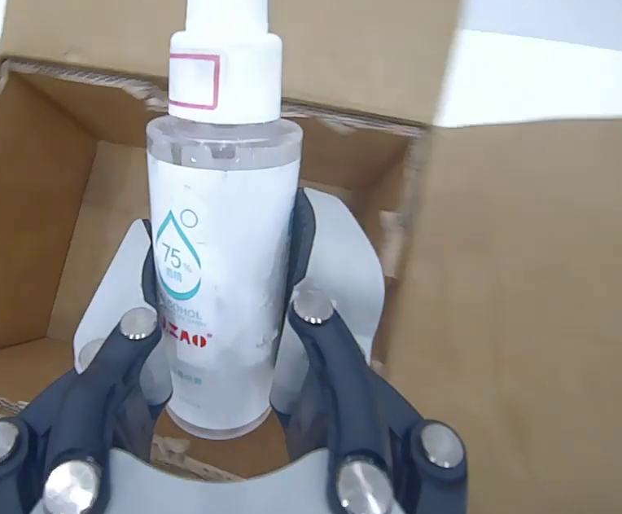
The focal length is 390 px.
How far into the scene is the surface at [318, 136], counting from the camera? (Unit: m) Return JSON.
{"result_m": 0.281}
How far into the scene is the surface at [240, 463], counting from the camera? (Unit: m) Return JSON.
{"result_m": 0.248}
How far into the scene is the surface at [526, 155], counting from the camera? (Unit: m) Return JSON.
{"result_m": 0.207}
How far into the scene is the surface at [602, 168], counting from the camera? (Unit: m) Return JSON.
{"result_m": 0.195}
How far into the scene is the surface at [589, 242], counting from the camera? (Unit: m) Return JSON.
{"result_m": 0.196}
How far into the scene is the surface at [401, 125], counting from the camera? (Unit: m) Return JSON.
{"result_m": 0.251}
